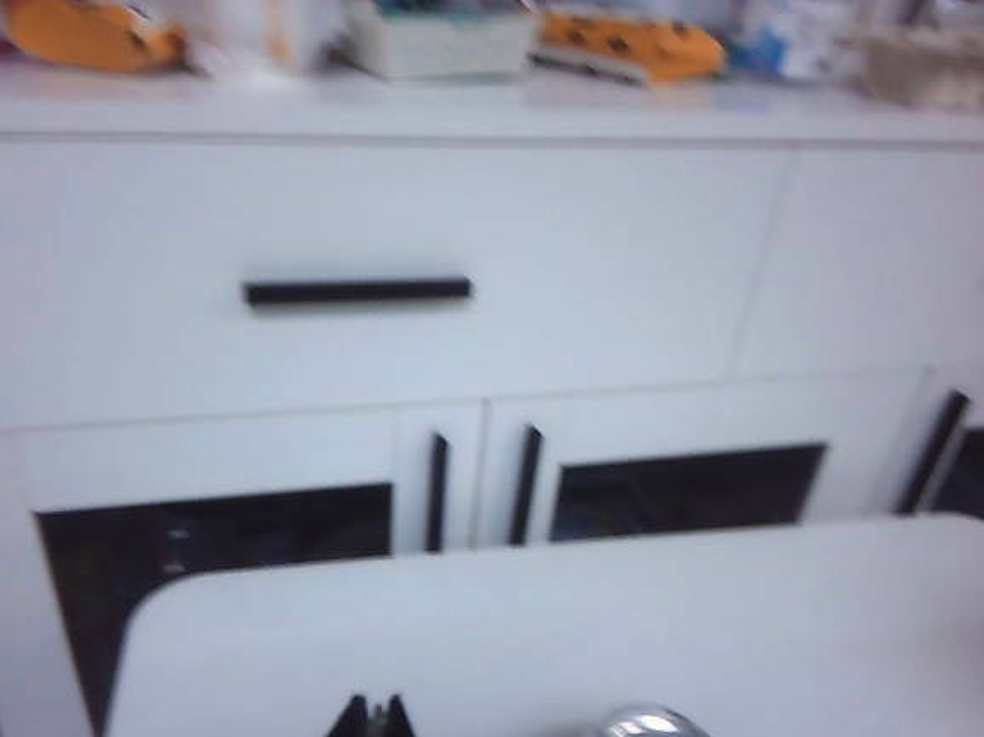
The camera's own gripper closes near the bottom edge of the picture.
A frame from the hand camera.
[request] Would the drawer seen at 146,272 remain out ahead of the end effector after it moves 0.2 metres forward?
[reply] Yes.
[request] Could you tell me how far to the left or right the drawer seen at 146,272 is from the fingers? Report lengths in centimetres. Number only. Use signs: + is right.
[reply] -18.3
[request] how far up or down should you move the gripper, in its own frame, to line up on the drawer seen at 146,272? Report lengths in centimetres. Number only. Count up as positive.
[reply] -7.9
